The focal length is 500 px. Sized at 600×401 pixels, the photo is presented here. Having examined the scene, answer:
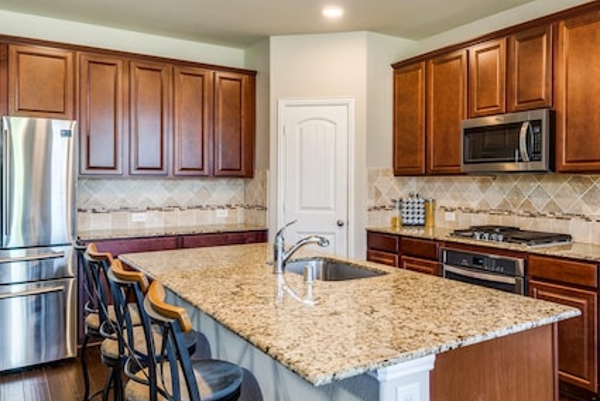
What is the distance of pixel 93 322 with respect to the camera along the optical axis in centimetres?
274

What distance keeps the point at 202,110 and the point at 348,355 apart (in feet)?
12.7

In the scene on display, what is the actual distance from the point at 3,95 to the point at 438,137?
133 inches

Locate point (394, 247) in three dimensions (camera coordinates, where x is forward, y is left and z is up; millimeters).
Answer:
(4229, -807, -400)

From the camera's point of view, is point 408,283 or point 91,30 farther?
point 91,30

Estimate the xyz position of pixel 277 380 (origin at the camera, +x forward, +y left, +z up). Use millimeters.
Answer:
(1932, 80, -674)

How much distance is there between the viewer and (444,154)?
4104 mm

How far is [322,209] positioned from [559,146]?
2.13 meters

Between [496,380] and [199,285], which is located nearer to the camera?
[496,380]

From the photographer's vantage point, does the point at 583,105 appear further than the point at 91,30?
No

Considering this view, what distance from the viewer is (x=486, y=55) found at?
12.0 feet

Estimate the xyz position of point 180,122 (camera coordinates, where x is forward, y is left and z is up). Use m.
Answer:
(4.67, 1.07, 0.71)

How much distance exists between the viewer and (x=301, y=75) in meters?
4.67

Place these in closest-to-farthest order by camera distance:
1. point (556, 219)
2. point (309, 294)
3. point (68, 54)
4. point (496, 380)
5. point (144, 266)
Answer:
1. point (496, 380)
2. point (309, 294)
3. point (144, 266)
4. point (556, 219)
5. point (68, 54)

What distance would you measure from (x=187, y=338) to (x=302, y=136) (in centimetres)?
270

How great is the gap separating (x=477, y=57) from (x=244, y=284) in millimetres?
2691

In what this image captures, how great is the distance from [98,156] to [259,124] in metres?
1.46

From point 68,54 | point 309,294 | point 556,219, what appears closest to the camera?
point 309,294

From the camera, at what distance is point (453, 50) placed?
3.94 m

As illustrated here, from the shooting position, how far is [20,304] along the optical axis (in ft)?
12.1

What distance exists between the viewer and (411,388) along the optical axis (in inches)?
51.9

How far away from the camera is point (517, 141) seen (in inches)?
133

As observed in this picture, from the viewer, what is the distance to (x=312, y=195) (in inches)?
183
